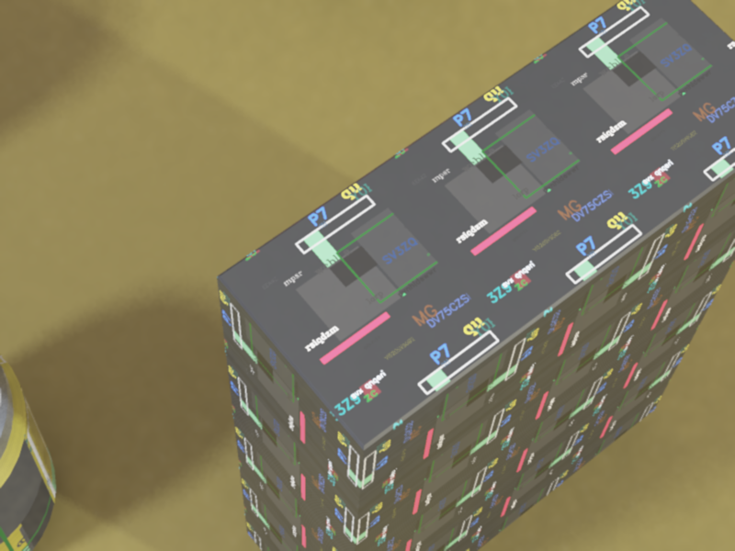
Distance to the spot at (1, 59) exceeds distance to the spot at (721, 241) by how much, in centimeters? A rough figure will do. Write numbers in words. Twenty-two centimetres.
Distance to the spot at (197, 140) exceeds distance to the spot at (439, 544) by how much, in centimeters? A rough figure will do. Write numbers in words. Fourteen centimetres.
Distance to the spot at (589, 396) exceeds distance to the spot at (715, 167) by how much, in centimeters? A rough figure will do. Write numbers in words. Ten centimetres.
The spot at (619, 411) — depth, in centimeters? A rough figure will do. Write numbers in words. Sixty centimetres.
